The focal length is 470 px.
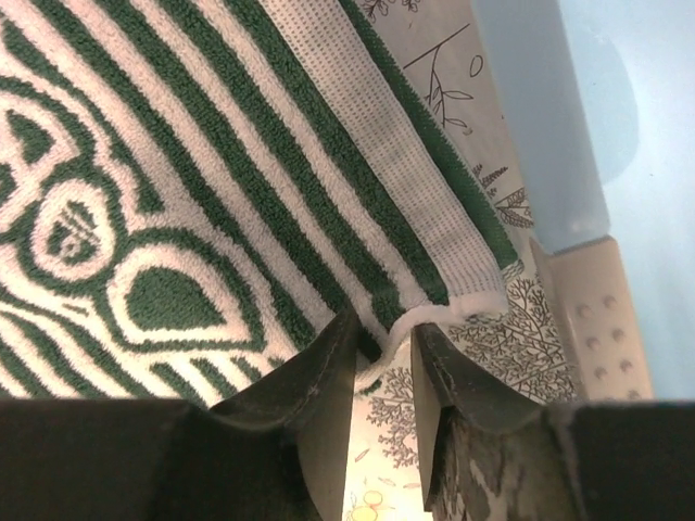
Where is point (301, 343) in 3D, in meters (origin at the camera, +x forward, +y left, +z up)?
(0.165, 0.016, -0.029)

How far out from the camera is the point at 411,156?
0.15 m

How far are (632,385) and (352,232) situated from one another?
0.309ft

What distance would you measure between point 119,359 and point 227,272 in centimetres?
5.7

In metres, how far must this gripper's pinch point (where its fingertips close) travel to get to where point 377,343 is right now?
0.01

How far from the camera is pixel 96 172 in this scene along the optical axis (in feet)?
0.50

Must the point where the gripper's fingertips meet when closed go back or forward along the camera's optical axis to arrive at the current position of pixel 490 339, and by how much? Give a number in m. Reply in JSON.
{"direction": "forward", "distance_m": 0.020}

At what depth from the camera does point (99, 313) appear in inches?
6.61

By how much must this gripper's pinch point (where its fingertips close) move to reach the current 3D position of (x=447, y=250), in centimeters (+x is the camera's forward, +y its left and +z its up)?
(0.2, -2.1, 2.2)

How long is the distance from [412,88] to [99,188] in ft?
0.34

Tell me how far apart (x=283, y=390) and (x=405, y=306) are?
0.08 m

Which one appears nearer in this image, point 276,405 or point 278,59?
point 276,405

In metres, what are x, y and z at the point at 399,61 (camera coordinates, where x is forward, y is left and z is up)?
(0.145, -0.016, 0.062)

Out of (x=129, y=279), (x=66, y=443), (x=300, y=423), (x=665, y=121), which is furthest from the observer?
(x=129, y=279)

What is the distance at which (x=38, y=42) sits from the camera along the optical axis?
14.3 cm

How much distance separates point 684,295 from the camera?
15.2 centimetres

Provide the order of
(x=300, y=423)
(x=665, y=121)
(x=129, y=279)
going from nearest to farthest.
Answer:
(x=300, y=423) → (x=665, y=121) → (x=129, y=279)

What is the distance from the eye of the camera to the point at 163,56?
14.1 centimetres

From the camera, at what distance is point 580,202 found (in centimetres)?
7.1

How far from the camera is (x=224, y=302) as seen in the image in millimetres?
162

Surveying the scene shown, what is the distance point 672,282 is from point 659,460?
0.496 ft

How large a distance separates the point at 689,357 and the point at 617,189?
69 mm

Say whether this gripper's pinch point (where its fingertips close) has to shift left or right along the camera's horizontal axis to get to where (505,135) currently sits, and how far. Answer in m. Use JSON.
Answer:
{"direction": "right", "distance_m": 0.039}

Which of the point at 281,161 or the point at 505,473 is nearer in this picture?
the point at 505,473

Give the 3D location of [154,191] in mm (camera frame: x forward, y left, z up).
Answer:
(153, 60, 22)

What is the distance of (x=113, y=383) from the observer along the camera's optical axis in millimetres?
183
